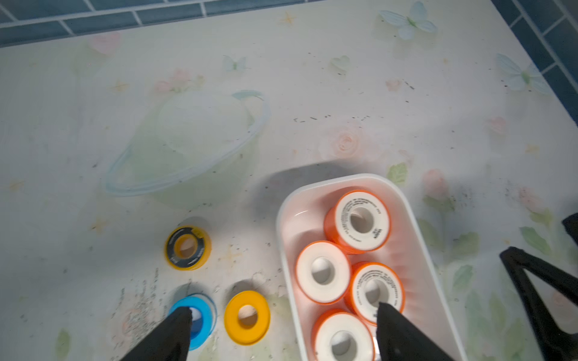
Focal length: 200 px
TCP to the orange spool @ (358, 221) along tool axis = 15.6 centimetres.
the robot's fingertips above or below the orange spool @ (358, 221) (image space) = Below.
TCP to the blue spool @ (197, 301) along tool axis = 10.1 centimetres.
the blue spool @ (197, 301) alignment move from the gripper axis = 10.2 centimetres to the left, 13.2 centimetres down.
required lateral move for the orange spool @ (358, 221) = Right.
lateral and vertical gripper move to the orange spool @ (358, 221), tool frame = 9.8 centimetres to the right, 6.1 centimetres down.
